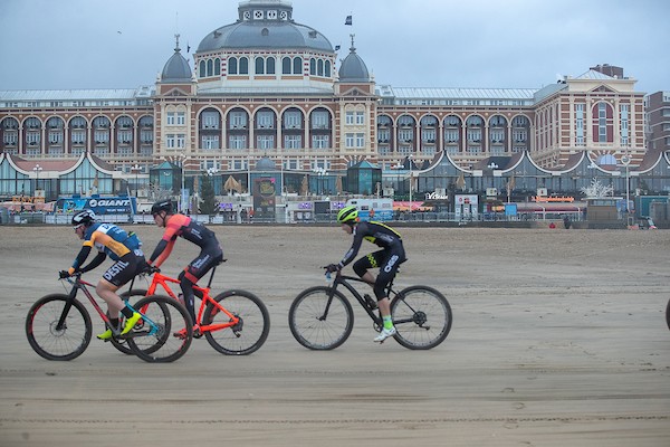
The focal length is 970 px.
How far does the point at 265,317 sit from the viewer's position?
1129 cm

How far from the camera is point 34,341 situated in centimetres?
1098

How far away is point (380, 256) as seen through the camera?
472 inches

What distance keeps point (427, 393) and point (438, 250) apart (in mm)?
25113

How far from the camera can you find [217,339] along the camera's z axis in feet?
37.6

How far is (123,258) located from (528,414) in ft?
16.7

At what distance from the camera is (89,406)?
27.7 feet

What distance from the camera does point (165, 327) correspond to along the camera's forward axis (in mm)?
10938

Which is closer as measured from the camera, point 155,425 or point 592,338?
point 155,425

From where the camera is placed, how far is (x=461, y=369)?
1033cm

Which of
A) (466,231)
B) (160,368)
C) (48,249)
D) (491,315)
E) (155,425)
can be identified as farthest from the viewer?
(466,231)

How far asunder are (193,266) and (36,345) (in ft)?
6.49

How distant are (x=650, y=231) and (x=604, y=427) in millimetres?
45753

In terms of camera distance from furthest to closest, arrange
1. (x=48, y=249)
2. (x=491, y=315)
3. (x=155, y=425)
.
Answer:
1. (x=48, y=249)
2. (x=491, y=315)
3. (x=155, y=425)

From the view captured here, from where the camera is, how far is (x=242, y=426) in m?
7.76

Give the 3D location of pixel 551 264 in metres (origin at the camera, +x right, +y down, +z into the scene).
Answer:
(6.11, 1.15, 27.42)

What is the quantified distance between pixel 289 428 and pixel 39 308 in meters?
4.59

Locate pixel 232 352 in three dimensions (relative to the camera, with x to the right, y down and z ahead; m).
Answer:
(-1.20, 1.52, 11.41)

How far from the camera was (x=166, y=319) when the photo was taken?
1096 centimetres

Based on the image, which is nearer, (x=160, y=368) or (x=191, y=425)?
(x=191, y=425)

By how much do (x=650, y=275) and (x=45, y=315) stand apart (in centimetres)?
1661

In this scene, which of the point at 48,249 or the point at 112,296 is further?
the point at 48,249

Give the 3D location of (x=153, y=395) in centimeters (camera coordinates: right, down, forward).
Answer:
(-168, 159, 898)
